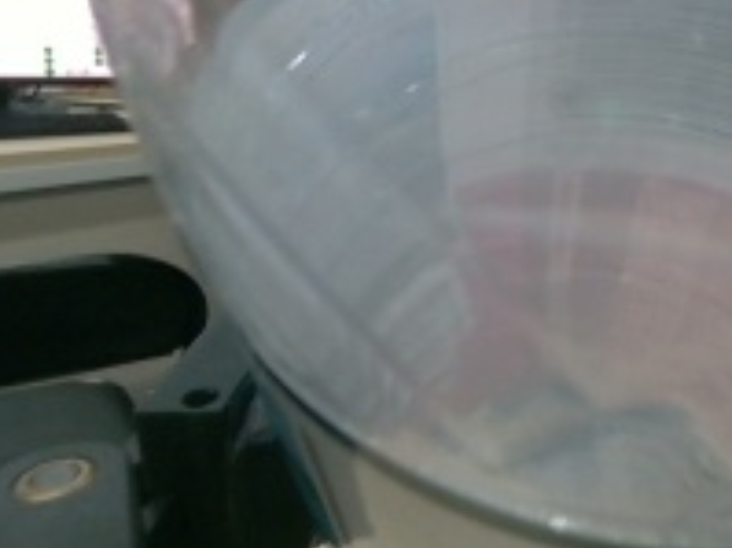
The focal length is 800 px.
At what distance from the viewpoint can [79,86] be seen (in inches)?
73.72

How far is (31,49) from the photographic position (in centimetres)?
177.5

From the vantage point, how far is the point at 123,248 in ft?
5.79

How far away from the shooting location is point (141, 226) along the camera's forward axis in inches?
70.10

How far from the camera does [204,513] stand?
75 millimetres

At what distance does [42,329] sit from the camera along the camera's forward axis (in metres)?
0.97

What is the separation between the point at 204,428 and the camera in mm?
73

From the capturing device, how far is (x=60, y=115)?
178.5 cm

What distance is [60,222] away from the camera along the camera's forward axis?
5.402 feet

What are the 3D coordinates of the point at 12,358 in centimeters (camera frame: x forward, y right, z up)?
(98.7, -38.6, -9.4)

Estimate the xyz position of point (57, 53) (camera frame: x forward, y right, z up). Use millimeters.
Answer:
(1812, -631, 463)
